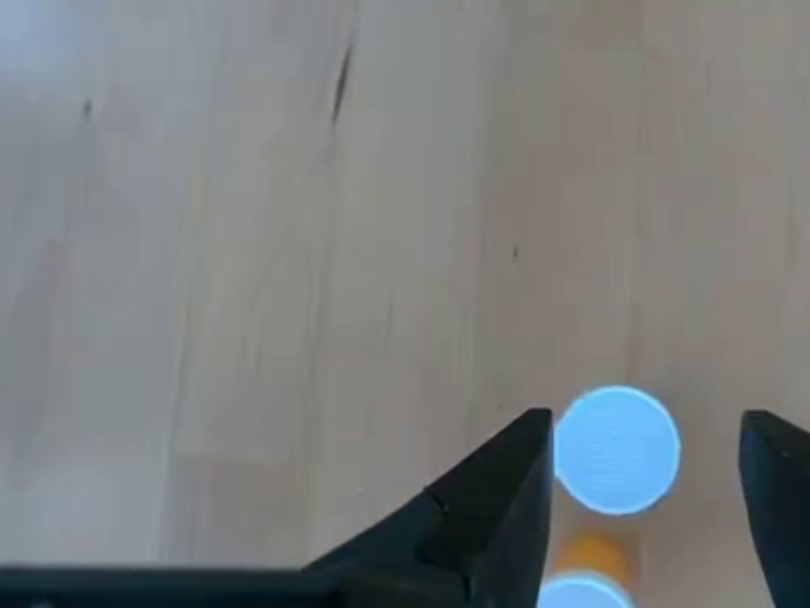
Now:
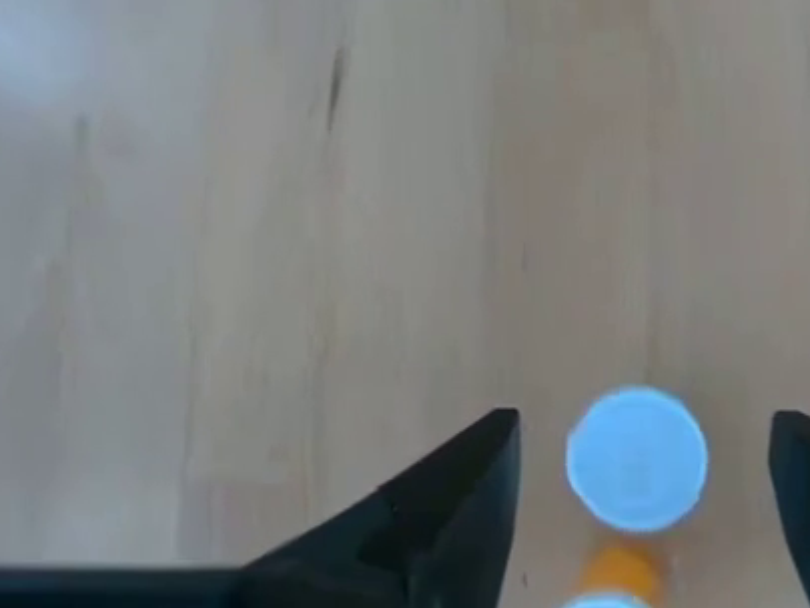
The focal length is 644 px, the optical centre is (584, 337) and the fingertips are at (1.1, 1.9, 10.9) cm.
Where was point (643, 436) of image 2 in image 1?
[621, 429]
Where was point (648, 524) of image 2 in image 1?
[620, 509]
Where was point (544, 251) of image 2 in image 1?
[534, 253]
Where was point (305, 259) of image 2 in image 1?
[302, 251]
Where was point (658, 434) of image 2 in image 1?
[635, 428]
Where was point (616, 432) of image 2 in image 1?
[597, 425]
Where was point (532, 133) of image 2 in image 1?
[527, 138]
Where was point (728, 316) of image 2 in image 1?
[704, 321]
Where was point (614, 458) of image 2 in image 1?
[594, 448]
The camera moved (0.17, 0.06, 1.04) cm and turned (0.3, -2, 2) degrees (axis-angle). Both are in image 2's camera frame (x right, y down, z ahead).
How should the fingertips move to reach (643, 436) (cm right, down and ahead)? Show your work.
Same point in image 1: (621, 429)
Lens distortion: small
Without the rotation = (621, 429) rotated by (-0.3, 2, -2) degrees = (647, 431)
Parallax in y = 431 - 436 = -5 px, too small to triangulate
Depth by eye ≈ 11.8 cm
Right of the camera = (x - centre x) × depth / focal length = (643 - 584) × 11.8 / 644 = 1.1 cm
Down from the camera = (y - centre y) × depth / focal length = (436 - 337) × 11.8 / 644 = 1.8 cm
From the fingertips = (right, down, depth) - fingertips = (1.1, 1.8, 11.8) - (1.1, 1.9, 10.9) = (0.0, -0.1, 0.9) cm
Would closing now pinch that exact spot? maybe
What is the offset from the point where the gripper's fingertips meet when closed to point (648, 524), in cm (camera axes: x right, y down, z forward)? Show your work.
Same point in image 1: (620, 509)
Lens distortion: small
Without the rotation = (620, 509) rotated by (-0.3, 2, -2) degrees = (649, 511)
Parallax in y = 511 - 524 = -13 px
Pixels from centre = 511 - 337 = 174 px
Depth = (focal length × move down - pixels from centre × move ahead) / parallax = (644 × 0.06 - 174 × 1.04) / (-13) = (38.64 - 180.96) / (-13) = -142.32 / (-13) = 10.9 cm
Right of the camera = (x - centre x) × depth / focal length = (648 - 584) × 10.9 / 644 = 1.1 cm
Down from the camera = (y - centre y) × depth / focal length = (524 - 337) × 10.9 / 644 = 3.2 cm
From the fingertips = (right, down, depth) - fingertips = (1.1, 3.2, 10.9) - (1.1, 1.9, 10.9) = (0.0, 1.3, 0.0) cm
Would closing now pinch that exact spot? maybe
